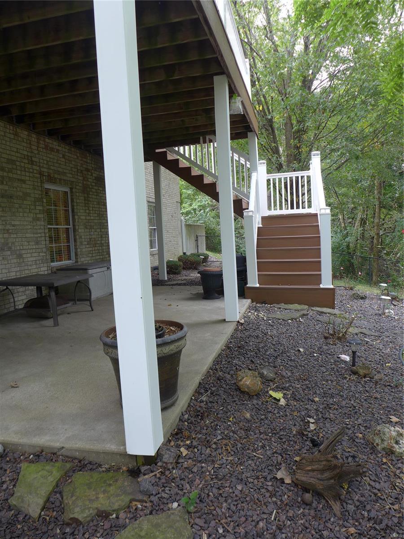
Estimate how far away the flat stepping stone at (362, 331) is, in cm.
442.1
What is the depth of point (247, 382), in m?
2.674
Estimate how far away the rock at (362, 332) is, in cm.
442.1
